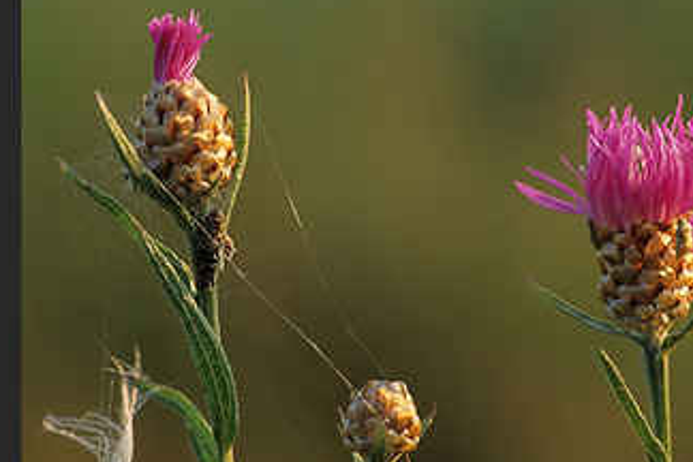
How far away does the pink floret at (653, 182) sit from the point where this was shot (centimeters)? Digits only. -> 22.4
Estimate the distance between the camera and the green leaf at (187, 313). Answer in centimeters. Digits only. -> 22.1
